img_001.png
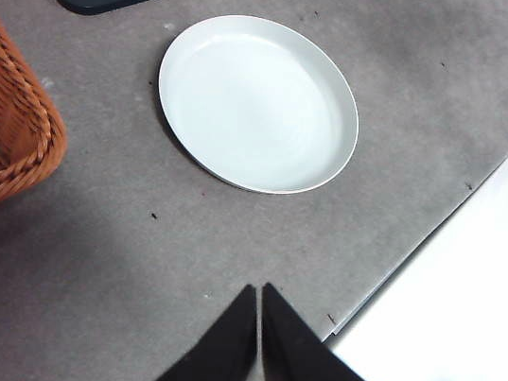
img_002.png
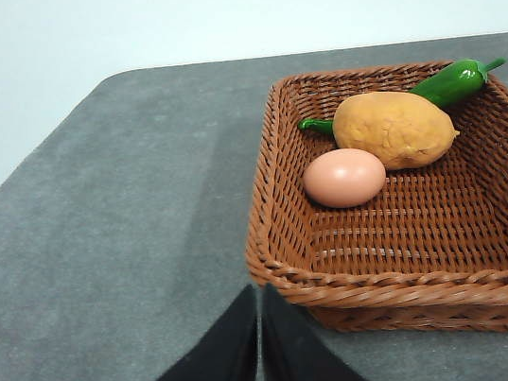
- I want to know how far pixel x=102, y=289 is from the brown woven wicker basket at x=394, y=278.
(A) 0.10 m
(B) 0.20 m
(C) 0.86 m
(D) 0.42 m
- (B) 0.20 m
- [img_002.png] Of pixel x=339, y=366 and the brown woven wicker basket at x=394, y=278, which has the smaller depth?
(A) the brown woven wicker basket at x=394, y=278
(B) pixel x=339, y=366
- (B) pixel x=339, y=366
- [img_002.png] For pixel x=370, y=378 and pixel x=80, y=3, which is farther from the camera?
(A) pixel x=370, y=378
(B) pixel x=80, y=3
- (B) pixel x=80, y=3
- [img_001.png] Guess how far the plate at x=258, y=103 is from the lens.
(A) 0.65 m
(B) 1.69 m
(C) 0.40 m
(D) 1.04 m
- (C) 0.40 m
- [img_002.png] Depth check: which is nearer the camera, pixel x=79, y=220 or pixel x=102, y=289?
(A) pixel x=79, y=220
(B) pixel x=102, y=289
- (B) pixel x=102, y=289
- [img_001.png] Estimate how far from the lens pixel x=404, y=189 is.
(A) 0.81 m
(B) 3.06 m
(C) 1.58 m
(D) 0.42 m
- (D) 0.42 m
